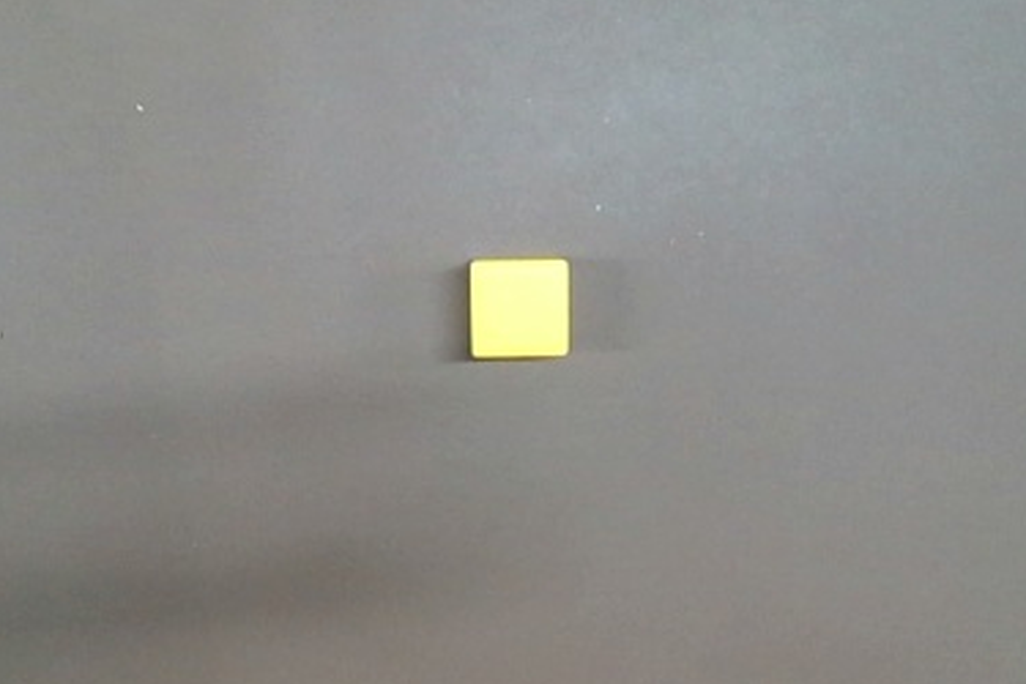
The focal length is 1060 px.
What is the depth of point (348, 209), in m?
0.585
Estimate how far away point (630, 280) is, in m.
0.591
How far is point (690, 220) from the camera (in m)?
0.582
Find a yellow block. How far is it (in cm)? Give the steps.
Location: (515, 294)
Endpoints: (519, 258), (519, 357)
Size in pixels = 357 - 258 = 99 px
True size: about 5.2 cm
Distance from the camera = focal length * true size / size in pixels = 1060 * 5.2 / 99 = 55.7 cm
